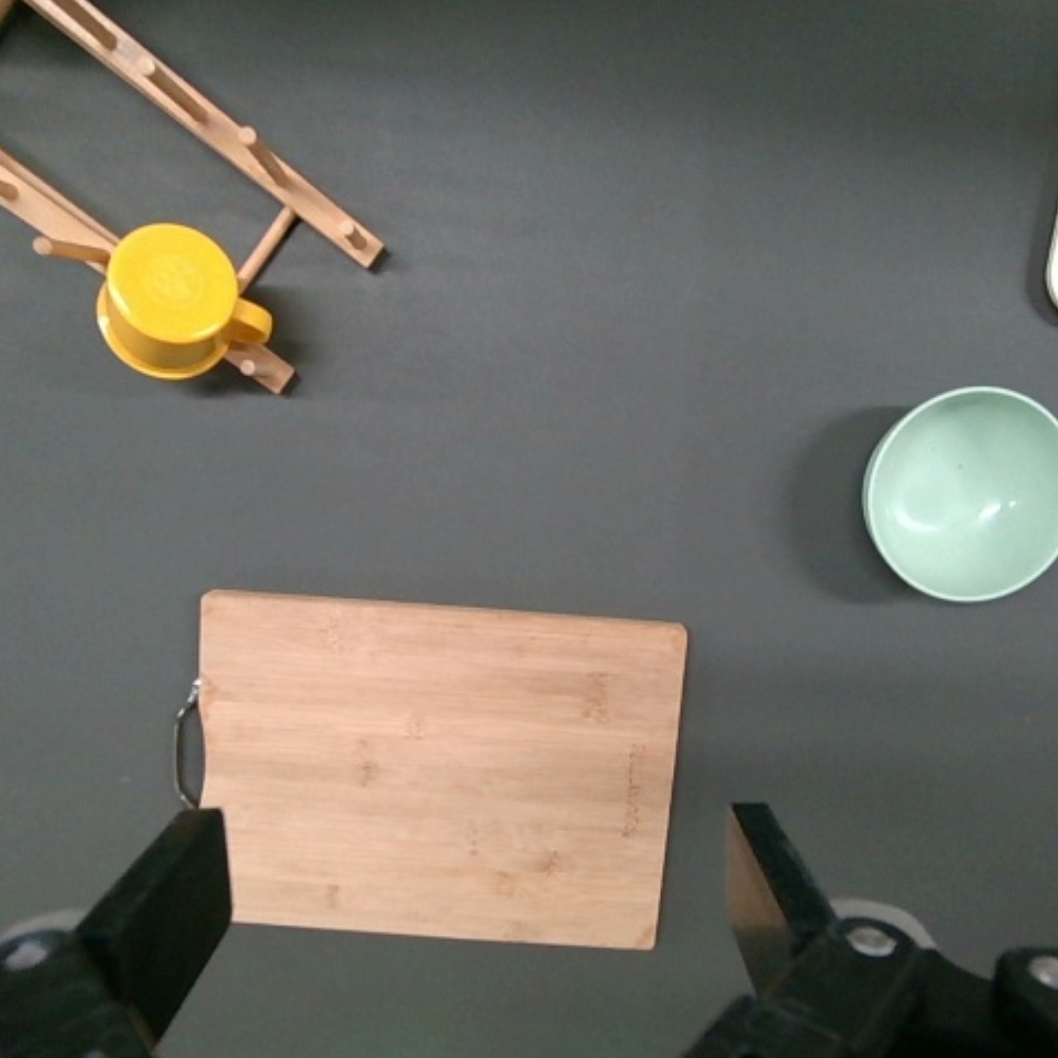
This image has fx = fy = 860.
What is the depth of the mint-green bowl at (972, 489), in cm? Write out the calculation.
Physical size ~ 13.5 cm
Edge pixels: (896, 571), (1052, 415)
Size in the image = sqrt((1052 - 896)**2 + (571 - 415)**2) = 221 px
Distance from the camera = focal length * physical size / size in the image = 860 * 13.5 / 221 = 52.5 cm
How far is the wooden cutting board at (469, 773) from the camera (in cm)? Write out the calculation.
Physical size ~ 32.5 cm
Edge pixels: (206, 754), (669, 788)
Size in the image = sqrt((669 - 206)**2 + (788 - 754)**2) = 464 px
Distance from the camera = focal length * physical size / size in the image = 860 * 32.5 / 464 = 60.2 cm
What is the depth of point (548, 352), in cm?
57.5
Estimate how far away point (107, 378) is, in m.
0.576
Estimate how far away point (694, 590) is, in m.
0.595
